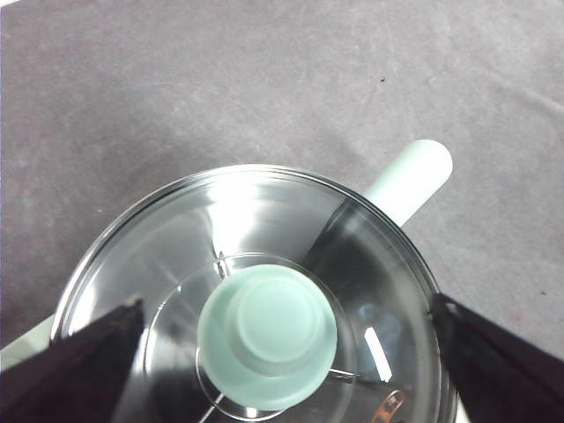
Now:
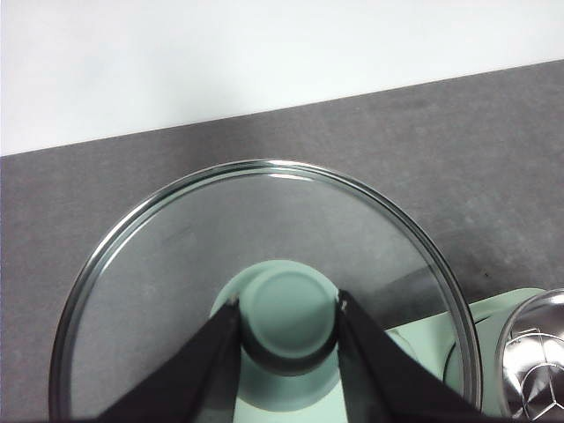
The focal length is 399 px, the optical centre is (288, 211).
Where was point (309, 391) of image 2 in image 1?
moved
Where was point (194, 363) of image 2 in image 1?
on the gripper
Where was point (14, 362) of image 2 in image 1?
out of view
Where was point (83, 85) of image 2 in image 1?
out of view
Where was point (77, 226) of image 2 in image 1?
out of view
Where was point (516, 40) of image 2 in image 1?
out of view
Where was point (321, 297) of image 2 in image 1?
moved
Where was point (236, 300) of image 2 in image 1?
on the gripper
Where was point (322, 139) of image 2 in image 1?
out of view
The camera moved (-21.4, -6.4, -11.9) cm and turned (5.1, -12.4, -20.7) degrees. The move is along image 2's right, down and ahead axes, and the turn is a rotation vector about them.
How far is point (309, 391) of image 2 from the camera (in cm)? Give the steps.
Same point in image 1: it moved, so can't triangulate
Depth: about 11.9 cm
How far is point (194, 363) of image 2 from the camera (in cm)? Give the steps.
Same point in image 1: it moves with the camera, so can't triangulate
Depth: about 8.4 cm
